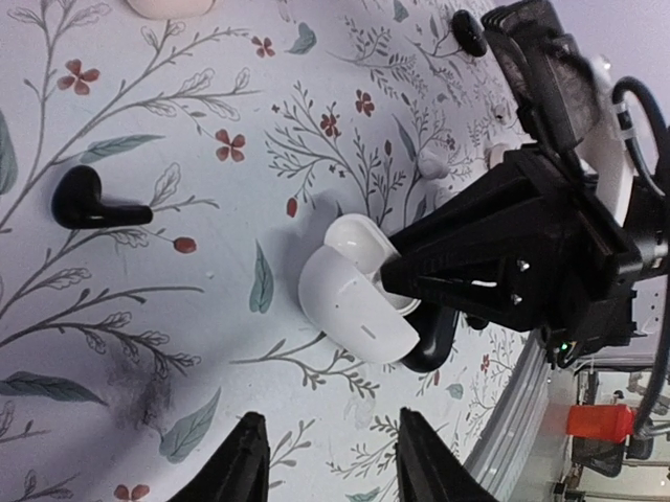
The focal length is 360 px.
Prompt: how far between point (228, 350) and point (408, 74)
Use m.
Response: About 0.212 metres.

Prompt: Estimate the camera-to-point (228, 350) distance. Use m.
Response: About 0.120 metres.

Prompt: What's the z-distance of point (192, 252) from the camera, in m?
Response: About 0.114 metres.

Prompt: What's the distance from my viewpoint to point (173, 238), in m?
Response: About 0.110 metres.

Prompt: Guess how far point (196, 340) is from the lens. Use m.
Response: About 0.112 metres.

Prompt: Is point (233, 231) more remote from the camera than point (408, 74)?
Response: No.

